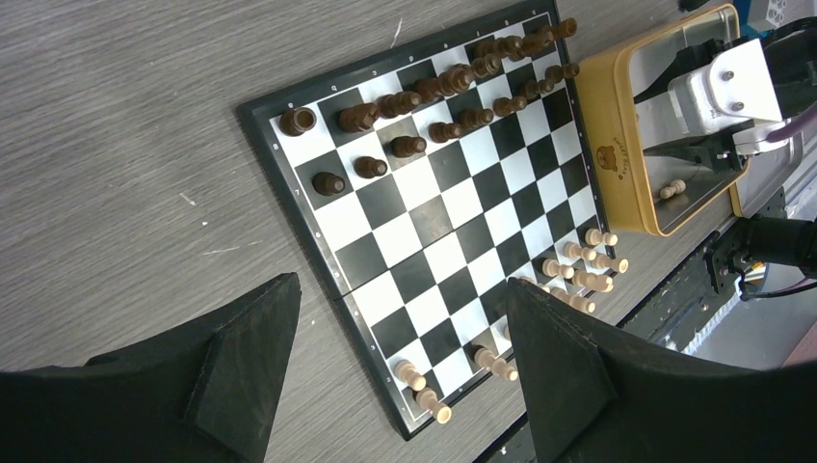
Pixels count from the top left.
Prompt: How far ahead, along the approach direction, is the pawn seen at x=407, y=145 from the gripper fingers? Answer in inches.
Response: 5.9 inches

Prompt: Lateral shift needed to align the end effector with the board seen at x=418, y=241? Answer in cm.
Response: right by 1.1 centimeters

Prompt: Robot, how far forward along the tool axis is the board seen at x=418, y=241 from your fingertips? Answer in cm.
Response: 11.9 centimeters

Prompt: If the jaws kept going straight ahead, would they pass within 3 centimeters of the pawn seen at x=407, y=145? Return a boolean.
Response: false

